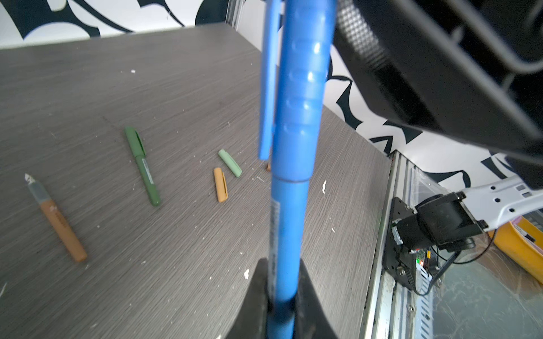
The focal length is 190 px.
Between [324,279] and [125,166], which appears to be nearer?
[125,166]

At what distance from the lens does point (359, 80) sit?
75 mm

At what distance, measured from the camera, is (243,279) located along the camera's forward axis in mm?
269

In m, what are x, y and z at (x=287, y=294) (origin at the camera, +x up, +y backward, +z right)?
(-0.045, -0.069, 0.003)

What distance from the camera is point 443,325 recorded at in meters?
0.354

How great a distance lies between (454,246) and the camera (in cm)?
32.3

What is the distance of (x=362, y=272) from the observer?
0.351 m

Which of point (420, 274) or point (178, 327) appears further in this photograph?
point (420, 274)

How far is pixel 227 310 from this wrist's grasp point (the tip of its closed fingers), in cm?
20.7

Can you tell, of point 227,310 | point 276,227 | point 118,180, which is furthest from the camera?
point 118,180

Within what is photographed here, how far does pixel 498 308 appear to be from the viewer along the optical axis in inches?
17.13

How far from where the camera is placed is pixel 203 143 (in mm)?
361

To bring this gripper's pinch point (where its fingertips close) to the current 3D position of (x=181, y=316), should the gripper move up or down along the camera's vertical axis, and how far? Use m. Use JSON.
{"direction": "down", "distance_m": 0.121}

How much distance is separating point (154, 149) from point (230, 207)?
157mm

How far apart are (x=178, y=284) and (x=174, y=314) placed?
0.028 meters

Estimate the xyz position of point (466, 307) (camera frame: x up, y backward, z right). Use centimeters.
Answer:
(-28.8, -39.9, 39.5)

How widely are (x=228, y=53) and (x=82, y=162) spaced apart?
1.452 feet

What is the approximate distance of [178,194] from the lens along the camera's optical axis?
0.962 feet

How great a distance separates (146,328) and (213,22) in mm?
764

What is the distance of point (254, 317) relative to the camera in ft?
0.202

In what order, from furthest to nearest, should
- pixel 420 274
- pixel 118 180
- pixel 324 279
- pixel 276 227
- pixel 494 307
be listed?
pixel 494 307, pixel 420 274, pixel 324 279, pixel 118 180, pixel 276 227

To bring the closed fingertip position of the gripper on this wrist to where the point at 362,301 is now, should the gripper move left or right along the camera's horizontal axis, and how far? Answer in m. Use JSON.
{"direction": "right", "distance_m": 0.143}

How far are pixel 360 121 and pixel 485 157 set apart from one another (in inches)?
13.75

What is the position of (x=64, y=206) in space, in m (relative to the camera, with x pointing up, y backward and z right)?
(-0.051, -0.233, -0.263)

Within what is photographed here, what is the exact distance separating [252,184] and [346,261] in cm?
21.9

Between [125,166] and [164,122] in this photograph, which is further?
[164,122]

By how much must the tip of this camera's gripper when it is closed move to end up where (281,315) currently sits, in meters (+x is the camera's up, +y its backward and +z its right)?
(-0.003, 0.023, 0.002)
